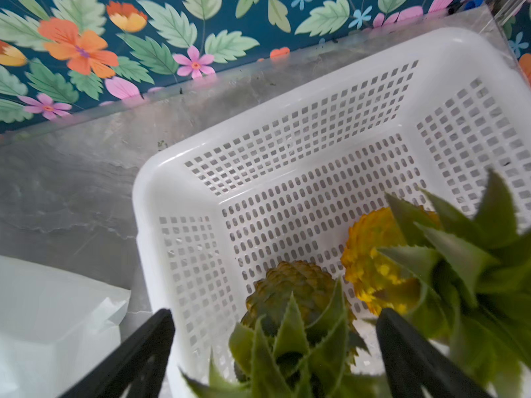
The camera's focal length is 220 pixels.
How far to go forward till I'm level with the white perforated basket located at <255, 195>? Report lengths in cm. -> about 20.3 cm
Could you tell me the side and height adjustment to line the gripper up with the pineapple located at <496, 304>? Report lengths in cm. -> right 9.8 cm, then up 0.4 cm
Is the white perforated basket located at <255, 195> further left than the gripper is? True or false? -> true
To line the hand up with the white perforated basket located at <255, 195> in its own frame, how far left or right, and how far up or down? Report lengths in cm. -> left 2.0 cm, then down 4.7 cm
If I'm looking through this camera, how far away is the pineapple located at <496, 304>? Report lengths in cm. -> about 9.7 cm
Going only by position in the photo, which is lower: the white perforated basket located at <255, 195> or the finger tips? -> the finger tips
